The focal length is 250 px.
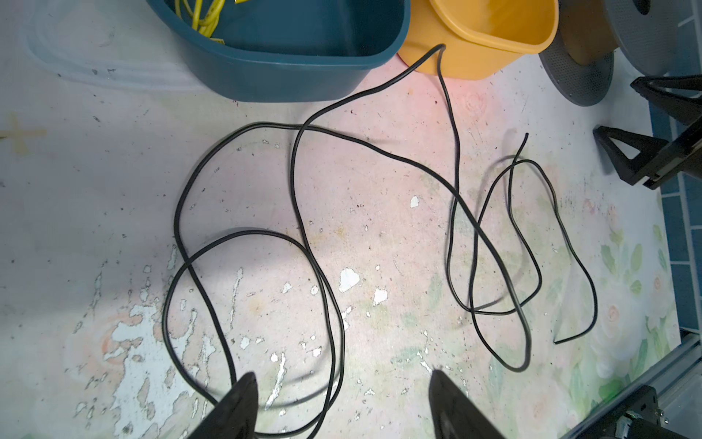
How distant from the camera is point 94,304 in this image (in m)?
0.16

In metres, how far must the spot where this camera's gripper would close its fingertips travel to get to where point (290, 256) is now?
0.12

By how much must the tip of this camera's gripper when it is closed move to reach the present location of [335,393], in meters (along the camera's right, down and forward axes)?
(-0.004, 0.068, 0.109)

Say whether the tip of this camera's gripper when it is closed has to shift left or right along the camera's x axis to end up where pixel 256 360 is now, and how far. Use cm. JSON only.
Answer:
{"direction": "left", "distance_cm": 6.5}

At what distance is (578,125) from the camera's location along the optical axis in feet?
1.17

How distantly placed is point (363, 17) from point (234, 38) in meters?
0.11

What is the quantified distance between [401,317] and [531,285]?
7.58 inches

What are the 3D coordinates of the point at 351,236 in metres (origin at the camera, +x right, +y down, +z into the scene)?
(0.008, -0.003, 0.221)

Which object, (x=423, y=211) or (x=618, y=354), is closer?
(x=423, y=211)

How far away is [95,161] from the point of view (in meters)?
0.16

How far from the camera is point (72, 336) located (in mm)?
152

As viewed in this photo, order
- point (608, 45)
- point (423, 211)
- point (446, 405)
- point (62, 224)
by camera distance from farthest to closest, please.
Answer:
point (608, 45), point (423, 211), point (62, 224), point (446, 405)

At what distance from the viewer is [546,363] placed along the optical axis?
31.1cm

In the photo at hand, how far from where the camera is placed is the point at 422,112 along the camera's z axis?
0.26 m

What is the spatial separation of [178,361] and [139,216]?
0.10m

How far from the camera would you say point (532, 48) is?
0.22m

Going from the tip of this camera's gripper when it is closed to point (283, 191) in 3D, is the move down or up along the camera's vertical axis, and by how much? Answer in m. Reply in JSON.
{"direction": "up", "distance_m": 0.088}

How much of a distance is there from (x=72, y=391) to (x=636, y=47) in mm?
601

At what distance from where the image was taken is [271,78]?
0.507 ft

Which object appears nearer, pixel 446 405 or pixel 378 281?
pixel 446 405

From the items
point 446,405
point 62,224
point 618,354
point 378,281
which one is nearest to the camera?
point 446,405

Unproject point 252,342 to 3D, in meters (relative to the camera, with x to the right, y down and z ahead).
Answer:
(-0.068, 0.074, 0.189)

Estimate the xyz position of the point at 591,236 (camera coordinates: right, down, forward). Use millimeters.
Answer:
(365, -6, 358)

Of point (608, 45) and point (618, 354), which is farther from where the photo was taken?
point (618, 354)

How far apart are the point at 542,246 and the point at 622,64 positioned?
0.36 m

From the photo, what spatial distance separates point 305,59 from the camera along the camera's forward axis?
0.468 ft

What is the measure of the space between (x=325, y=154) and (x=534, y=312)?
12.28 inches
